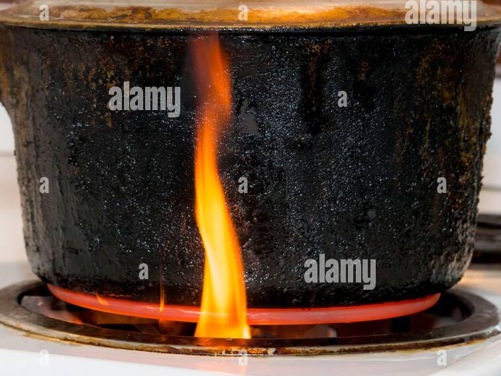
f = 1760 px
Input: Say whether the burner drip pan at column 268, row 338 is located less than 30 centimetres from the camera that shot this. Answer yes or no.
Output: no
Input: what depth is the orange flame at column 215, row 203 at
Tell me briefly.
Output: Roughly 63.7 centimetres from the viewpoint.
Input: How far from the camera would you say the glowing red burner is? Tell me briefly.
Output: Approximately 65.7 centimetres.
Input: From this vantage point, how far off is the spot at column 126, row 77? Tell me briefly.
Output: Around 63.8 centimetres.
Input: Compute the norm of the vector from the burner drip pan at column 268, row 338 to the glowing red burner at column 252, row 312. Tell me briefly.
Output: Around 1.4 centimetres, point to point.
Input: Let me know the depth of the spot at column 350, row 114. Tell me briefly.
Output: I'd say 63.3 centimetres.
